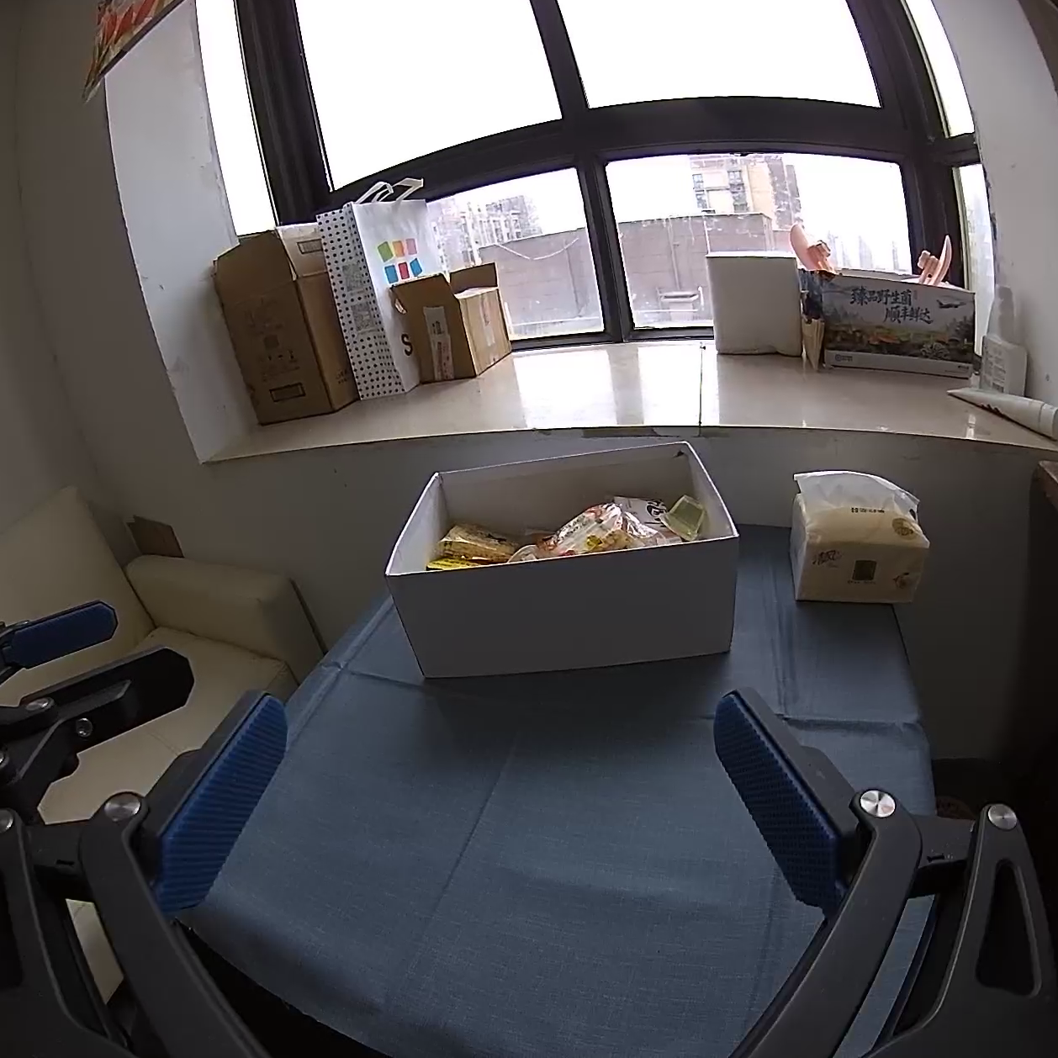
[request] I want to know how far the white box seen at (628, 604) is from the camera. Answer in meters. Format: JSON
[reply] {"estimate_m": 0.409}
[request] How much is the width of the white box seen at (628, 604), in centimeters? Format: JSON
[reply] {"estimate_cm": 28.5}
